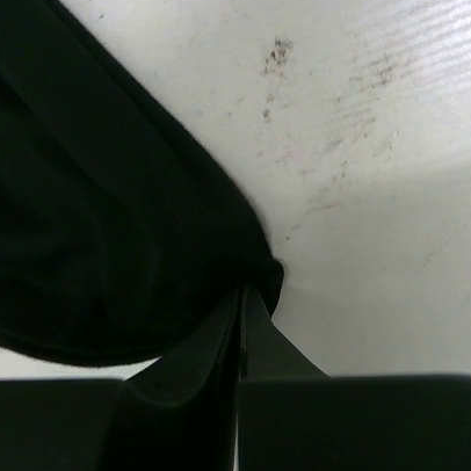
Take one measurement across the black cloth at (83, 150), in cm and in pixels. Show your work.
Real size ≈ 13.7 cm
Edges: (83, 28), (83, 363)
Apparent size = 363 - 28 = 335 px
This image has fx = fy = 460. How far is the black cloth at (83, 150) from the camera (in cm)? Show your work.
Distance from the camera = focal length × real size / apparent size = 460 × 13.7 / 335 = 18.8 cm
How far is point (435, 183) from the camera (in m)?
0.128
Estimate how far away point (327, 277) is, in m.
0.147
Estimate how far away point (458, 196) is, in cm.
12.6
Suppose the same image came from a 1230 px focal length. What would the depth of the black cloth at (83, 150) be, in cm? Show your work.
Distance from the camera = focal length × real size / apparent size = 1230 × 13.7 / 335 = 50.3 cm
